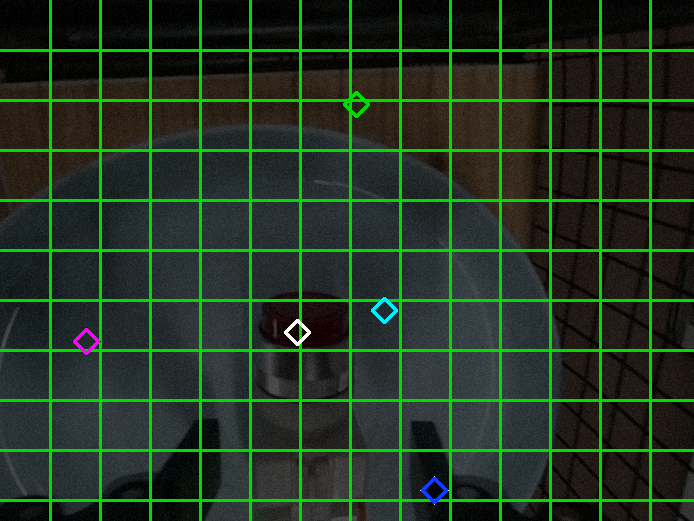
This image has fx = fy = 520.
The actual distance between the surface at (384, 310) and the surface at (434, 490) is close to 0.058 meters.
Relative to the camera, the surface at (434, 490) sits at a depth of 0.120 meters.
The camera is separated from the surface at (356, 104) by 0.142 meters.
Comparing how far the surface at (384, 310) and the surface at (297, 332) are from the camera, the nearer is the surface at (297, 332).
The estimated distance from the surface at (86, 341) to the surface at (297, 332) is 0.061 meters.
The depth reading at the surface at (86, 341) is 0.146 meters.
